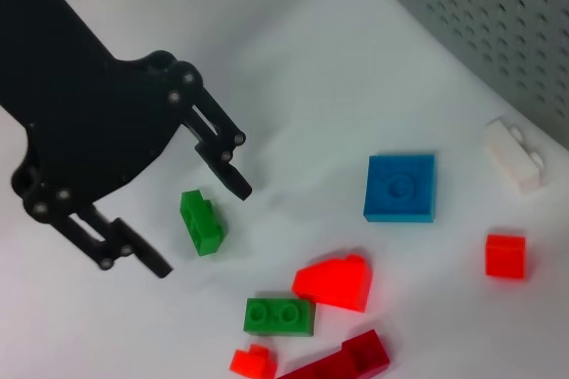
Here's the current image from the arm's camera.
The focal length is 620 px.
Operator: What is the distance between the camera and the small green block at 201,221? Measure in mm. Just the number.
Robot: 318
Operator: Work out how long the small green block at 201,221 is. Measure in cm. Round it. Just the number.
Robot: 4
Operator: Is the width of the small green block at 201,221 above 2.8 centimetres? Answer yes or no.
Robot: No
